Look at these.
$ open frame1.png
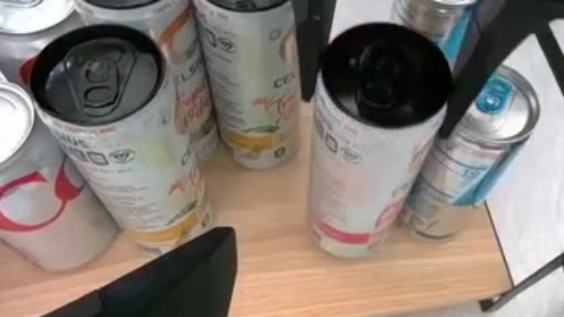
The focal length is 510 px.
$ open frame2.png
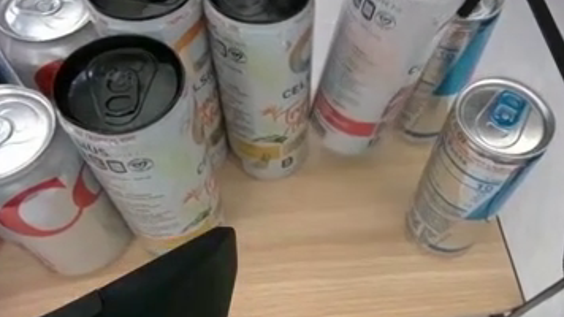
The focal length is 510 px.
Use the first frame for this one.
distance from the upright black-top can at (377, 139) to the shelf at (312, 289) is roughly 160 mm
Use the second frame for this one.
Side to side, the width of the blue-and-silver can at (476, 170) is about 49 mm.
